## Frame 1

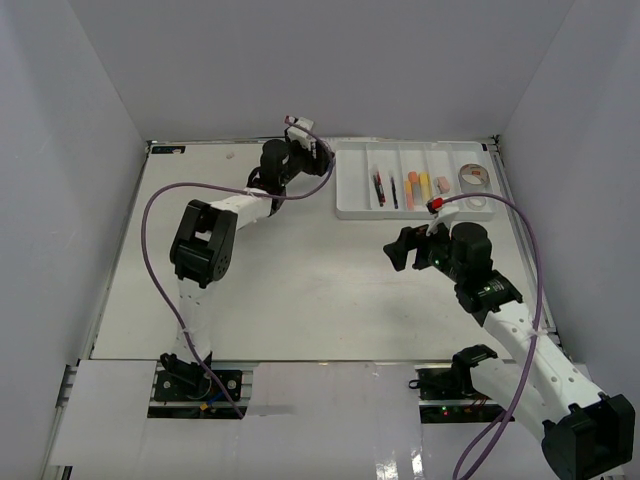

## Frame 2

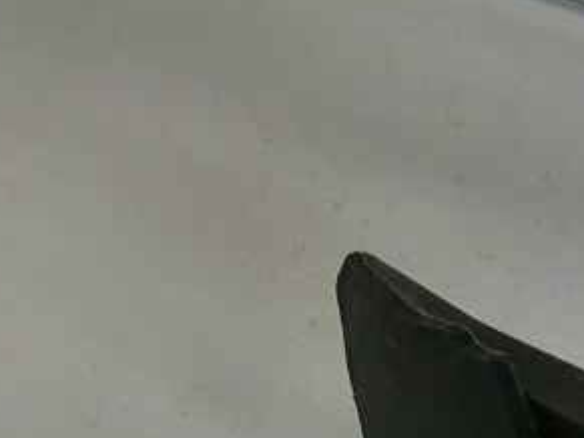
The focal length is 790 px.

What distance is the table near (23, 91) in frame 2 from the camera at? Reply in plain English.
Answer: It's about 34.3 cm away.
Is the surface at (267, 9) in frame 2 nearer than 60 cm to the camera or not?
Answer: yep
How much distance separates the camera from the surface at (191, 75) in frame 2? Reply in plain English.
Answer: Roughly 33.8 cm.
